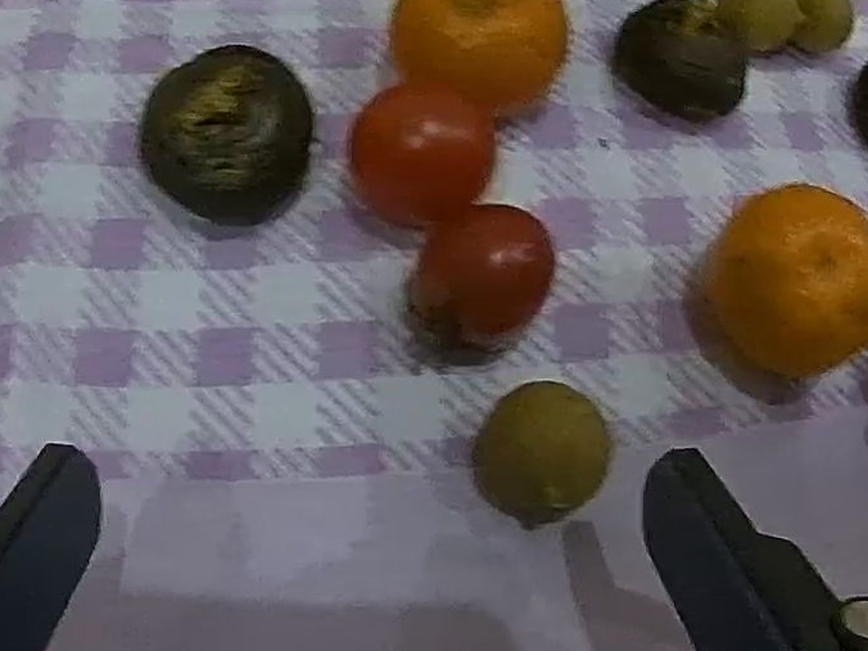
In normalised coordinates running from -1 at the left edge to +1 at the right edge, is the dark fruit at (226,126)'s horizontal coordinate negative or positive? negative
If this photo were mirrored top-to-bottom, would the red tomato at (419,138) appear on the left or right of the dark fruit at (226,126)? right
